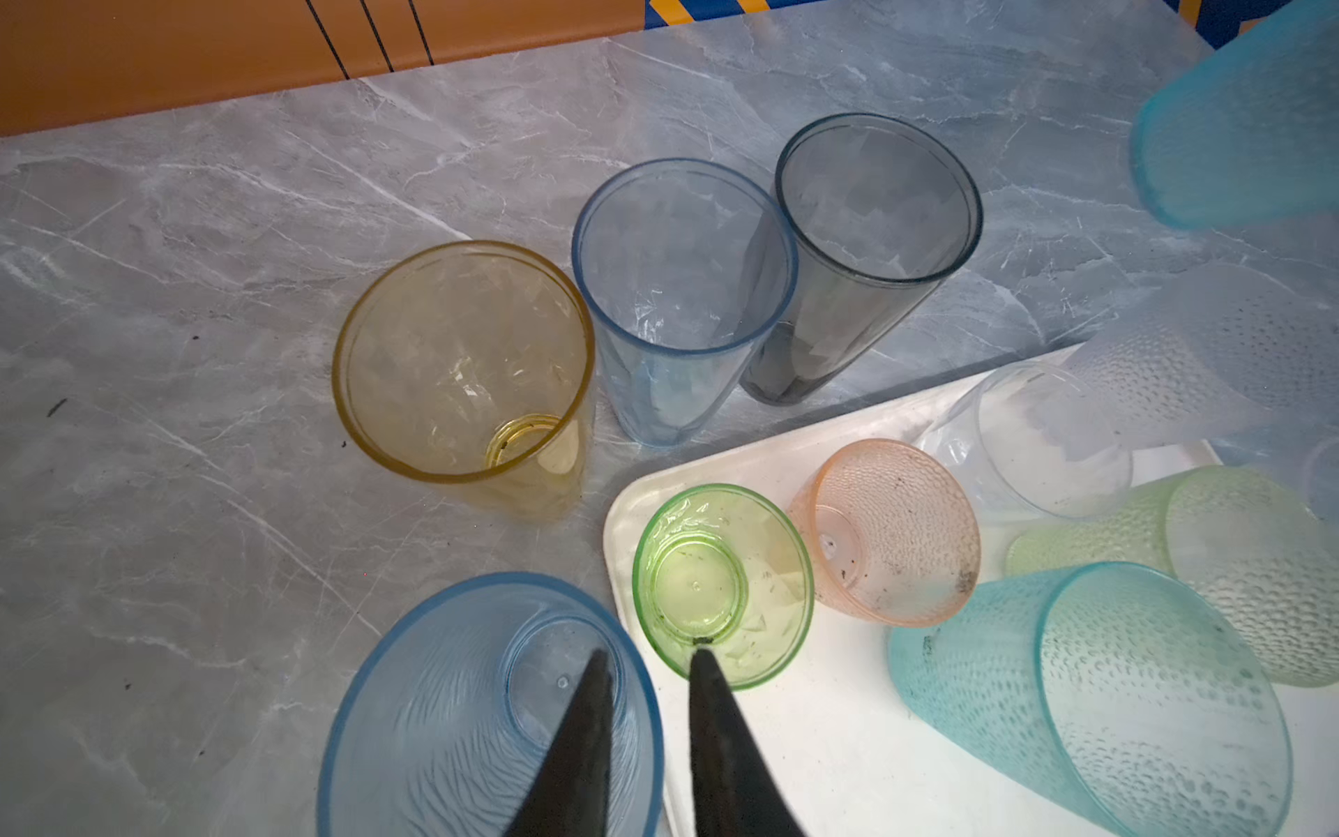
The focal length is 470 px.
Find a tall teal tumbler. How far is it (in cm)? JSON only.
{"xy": [1085, 678], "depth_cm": 20.6}
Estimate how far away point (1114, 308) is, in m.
0.349
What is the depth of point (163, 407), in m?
0.284
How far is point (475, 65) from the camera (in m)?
0.404
